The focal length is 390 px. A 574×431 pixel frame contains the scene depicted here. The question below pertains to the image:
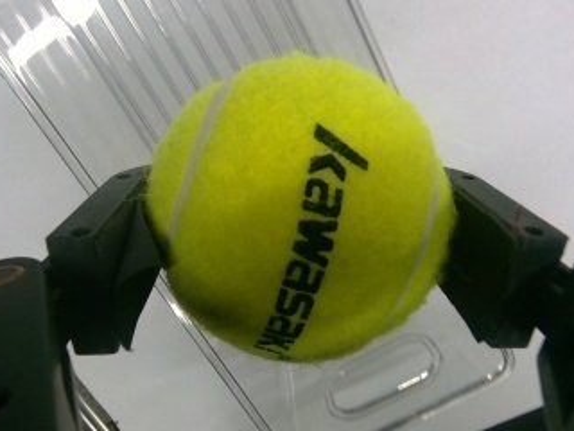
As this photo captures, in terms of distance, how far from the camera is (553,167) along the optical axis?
0.688 feet

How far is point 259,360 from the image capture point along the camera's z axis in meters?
0.23

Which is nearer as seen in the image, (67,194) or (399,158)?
(399,158)

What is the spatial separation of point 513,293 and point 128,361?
20.5 centimetres

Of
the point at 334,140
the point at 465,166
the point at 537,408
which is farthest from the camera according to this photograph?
the point at 537,408

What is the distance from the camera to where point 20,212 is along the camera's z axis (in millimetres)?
189

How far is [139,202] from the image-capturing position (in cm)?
9.1

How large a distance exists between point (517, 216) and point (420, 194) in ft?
0.08

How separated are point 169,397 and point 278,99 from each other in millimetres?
212

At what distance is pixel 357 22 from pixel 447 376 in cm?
20.8

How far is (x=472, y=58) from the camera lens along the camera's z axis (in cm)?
19.0

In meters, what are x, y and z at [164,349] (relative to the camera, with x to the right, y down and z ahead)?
(-0.070, 0.076, 0.217)

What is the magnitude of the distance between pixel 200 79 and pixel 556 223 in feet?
0.67

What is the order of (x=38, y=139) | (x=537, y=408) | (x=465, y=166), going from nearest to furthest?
(x=38, y=139), (x=465, y=166), (x=537, y=408)

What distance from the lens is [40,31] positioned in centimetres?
16.7

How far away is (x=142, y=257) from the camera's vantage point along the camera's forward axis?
81mm

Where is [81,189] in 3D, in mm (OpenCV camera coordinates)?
(-102, -13, 189)

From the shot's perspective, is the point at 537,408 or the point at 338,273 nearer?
the point at 338,273

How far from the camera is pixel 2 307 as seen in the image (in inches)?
2.36

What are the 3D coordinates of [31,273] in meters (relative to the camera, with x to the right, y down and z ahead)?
(-0.046, 0.011, 0.068)

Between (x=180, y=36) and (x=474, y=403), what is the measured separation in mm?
271

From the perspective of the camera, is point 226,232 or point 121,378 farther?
point 121,378

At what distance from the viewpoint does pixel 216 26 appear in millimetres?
174
